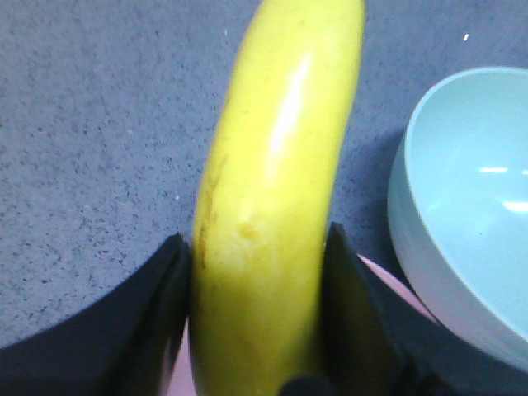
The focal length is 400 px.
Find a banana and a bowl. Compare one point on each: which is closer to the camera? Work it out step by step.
Banana: at (261, 218), depth ≈ 9.9 cm
Bowl: at (457, 204), depth ≈ 32.0 cm
Compare the depths: 9.9 < 32.0
Closer: banana
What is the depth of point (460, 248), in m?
0.30
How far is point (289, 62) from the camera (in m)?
0.10
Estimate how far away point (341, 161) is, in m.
0.34
